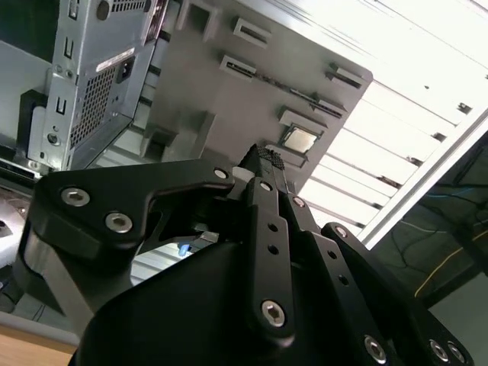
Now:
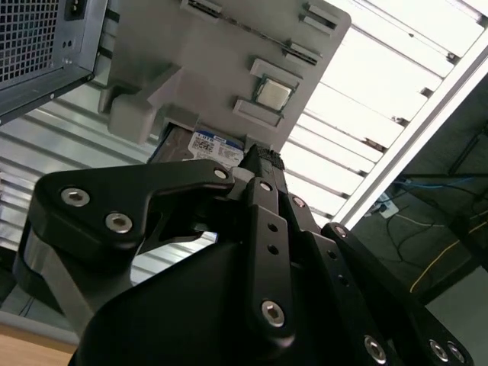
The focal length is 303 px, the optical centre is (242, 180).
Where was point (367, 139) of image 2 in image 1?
[382, 177]
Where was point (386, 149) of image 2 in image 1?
[400, 186]
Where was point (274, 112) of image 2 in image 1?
[300, 155]
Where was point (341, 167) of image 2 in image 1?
[358, 200]
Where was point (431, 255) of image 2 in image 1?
[435, 261]
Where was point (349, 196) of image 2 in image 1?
[365, 226]
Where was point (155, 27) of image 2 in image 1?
[192, 81]
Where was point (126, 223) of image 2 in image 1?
on the gripper
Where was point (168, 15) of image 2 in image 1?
[205, 71]
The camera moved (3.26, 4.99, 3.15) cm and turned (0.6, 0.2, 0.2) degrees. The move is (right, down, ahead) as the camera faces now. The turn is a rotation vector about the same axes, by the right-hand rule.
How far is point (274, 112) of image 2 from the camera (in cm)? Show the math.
In image 1: (300, 155)
Lens distortion: small
Corrected for the turn = (300, 155) rotated by (-0.6, -0.2, -0.2) degrees = (299, 158)
Parallax in y = 158 − 112 = 46 px
Pixels from centre = 158 − 180 = -22 px
Depth = (focal length × move down − pixels from centre × move ahead) ÷ parallax = (303 × 4.99 − (-22) × 3.15) ÷ 46 = (1511.97 − (-69.3)) ÷ 46 = 1581.27 ÷ 46 = 34.4 cm
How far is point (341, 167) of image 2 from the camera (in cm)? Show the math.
In image 1: (358, 200)
Lens distortion: small
Corrected for the turn = (358, 200) rotated by (-0.6, -0.2, -0.2) degrees = (357, 203)
Parallax in y = 203 − 167 = 36 px
Pixels from centre = 203 − 180 = 23 px
Depth = (focal length × move down − pixels from centre × move ahead) ÷ parallax = (303 × 4.99 − 23 × 3.15) ÷ 36 = (1511.97 − 72.45) ÷ 36 = 1439.52 ÷ 36 = 40.0 cm
